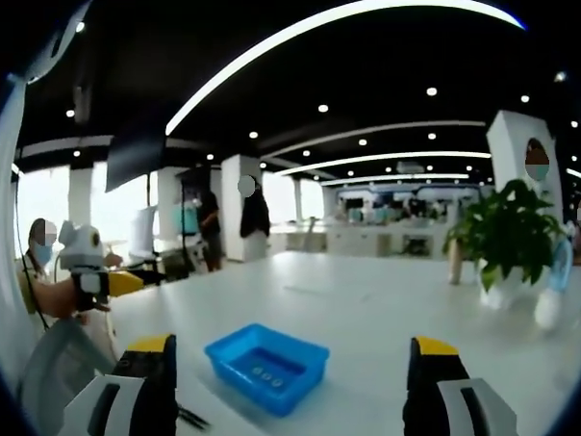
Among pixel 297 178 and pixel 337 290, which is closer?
pixel 337 290

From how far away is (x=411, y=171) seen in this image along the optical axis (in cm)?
448.9

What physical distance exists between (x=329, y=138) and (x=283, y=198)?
2027 mm

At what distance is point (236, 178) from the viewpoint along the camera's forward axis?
4132mm

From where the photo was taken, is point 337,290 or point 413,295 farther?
point 337,290

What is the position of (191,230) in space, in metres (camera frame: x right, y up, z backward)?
(-1.038, -0.114, -1.974)

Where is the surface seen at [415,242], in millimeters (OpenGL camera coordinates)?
(2548, -437, -3605)

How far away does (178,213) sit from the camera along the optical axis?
2014 mm

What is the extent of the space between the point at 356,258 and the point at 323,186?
4347 mm

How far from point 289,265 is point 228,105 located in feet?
8.90

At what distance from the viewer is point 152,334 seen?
1.148ft

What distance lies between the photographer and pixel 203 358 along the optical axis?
11.53 inches

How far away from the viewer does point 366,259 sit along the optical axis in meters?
1.05

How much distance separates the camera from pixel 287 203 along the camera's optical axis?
525.8 cm

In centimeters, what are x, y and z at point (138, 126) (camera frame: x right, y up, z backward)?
(-84.5, 54.3, -83.1)

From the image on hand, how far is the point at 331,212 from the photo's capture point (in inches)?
199.40

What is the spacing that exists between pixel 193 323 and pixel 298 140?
3953 millimetres

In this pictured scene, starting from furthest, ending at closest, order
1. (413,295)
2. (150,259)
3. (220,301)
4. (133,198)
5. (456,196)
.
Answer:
1. (456,196)
2. (133,198)
3. (150,259)
4. (220,301)
5. (413,295)

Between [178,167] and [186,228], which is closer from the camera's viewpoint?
[186,228]

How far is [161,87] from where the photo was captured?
166.9cm

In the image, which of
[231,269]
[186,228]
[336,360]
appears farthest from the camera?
[186,228]

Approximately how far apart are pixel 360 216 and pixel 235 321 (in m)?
4.84

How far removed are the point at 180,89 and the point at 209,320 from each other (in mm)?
2534
